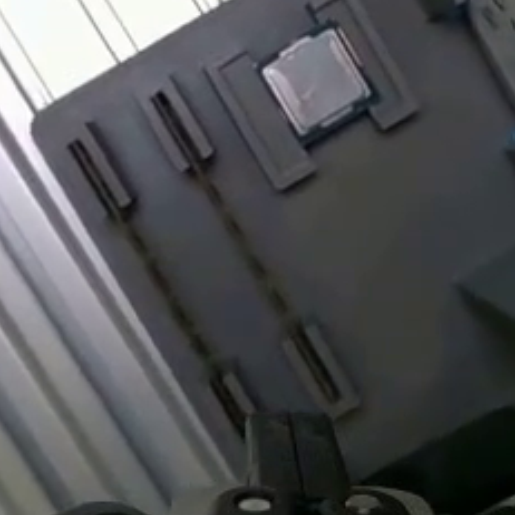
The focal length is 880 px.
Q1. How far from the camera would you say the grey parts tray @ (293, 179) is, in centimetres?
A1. 33.9 centimetres.

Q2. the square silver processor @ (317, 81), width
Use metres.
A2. 0.032 metres.

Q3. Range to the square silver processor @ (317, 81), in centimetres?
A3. 33.7 centimetres.

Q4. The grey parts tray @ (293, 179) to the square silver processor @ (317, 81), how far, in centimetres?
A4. 3.9 centimetres.

